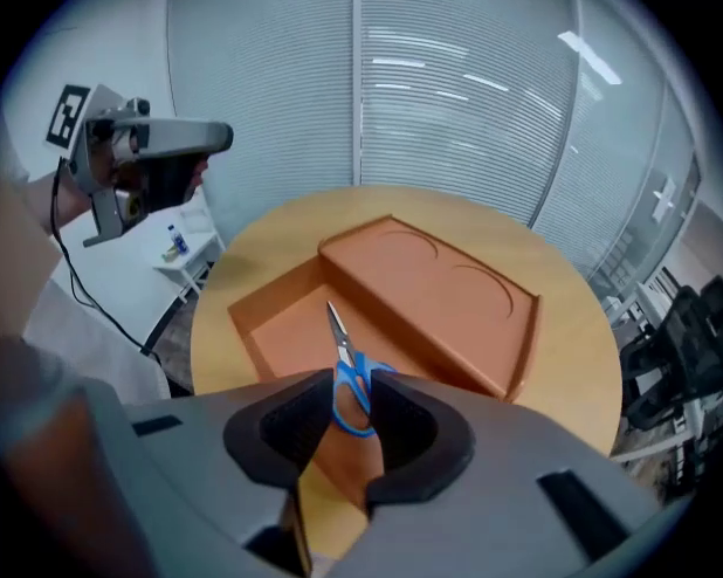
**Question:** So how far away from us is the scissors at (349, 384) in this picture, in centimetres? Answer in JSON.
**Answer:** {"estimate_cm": 16.0}

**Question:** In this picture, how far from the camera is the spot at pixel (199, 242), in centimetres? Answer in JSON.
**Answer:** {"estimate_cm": 91.9}

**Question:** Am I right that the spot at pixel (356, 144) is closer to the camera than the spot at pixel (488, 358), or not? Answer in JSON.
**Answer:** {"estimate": false}

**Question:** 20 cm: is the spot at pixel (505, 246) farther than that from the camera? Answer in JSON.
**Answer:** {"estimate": true}

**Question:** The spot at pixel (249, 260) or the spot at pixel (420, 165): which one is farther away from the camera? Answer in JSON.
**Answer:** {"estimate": "spot at pixel (420, 165)"}

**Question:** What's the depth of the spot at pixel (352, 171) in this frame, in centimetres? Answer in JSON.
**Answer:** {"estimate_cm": 79.2}

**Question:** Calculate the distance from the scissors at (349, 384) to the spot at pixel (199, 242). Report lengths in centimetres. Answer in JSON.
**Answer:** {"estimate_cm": 138.1}

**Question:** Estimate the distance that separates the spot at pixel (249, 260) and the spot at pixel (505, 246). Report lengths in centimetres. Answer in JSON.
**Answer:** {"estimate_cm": 62.9}

